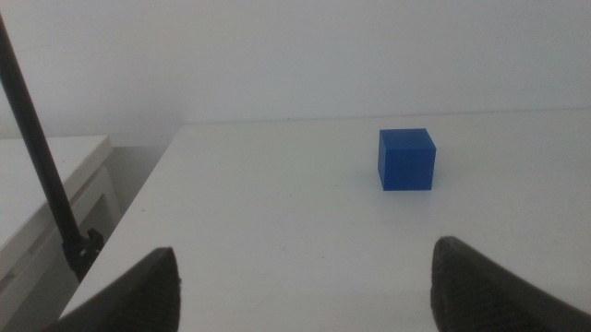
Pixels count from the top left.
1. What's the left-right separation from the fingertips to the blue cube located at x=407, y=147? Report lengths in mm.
right: 114 mm
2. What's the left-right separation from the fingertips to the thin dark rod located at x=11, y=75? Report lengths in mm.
left: 266 mm
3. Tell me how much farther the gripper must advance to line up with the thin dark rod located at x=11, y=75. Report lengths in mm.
approx. 292 mm
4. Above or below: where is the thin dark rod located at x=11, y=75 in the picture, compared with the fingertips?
above
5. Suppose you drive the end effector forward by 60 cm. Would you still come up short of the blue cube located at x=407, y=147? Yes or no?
no
